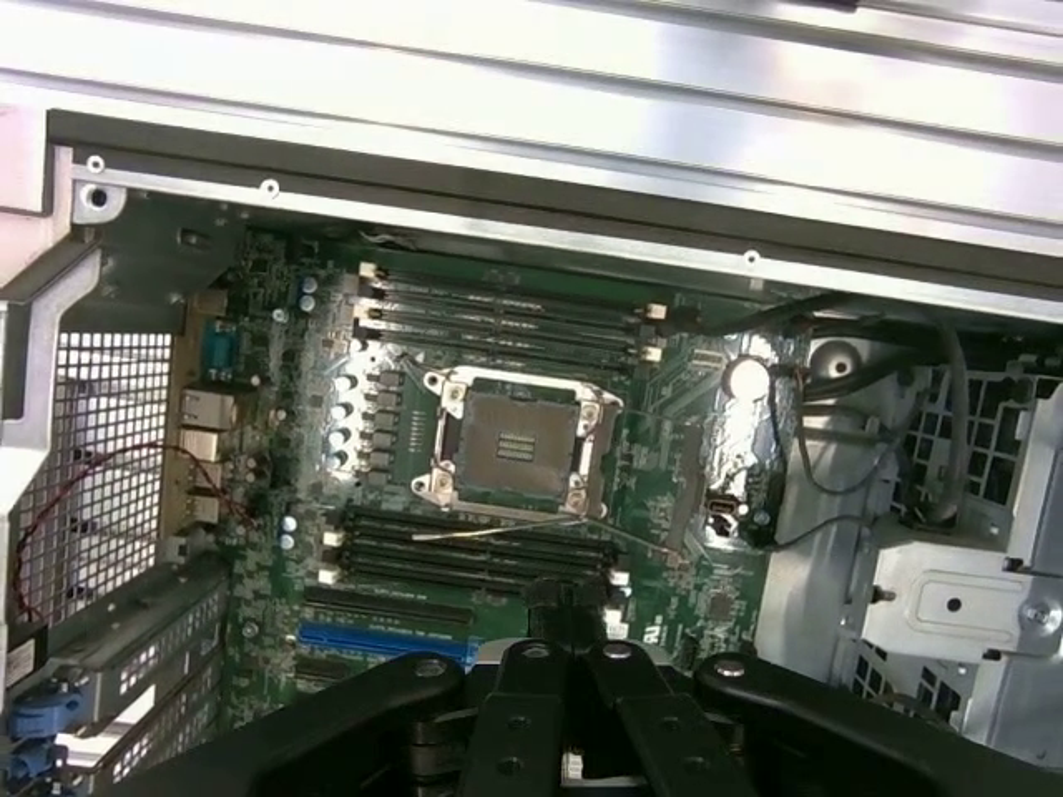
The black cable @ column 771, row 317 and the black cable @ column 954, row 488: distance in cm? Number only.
10.7
